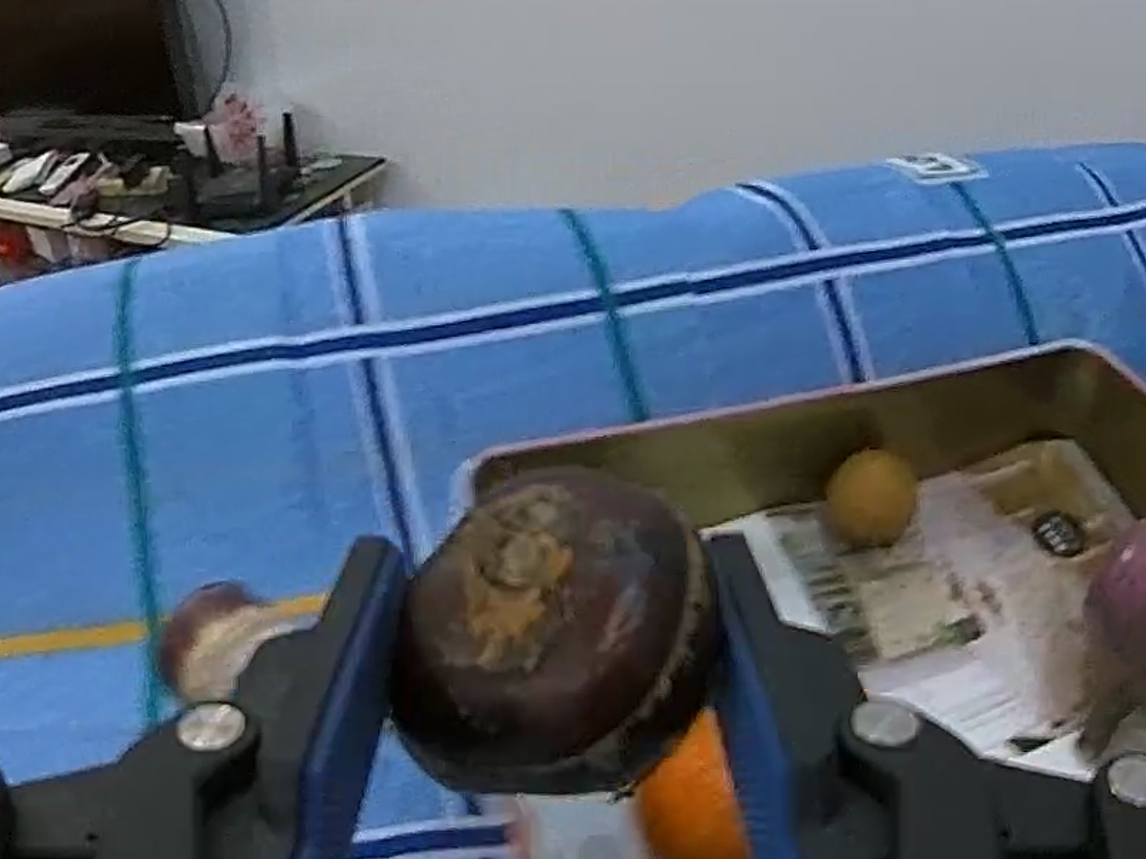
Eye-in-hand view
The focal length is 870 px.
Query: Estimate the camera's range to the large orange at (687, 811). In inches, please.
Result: 5.6
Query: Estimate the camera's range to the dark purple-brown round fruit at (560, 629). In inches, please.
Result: 3.7
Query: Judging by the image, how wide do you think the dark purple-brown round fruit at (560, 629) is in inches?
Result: 1.5
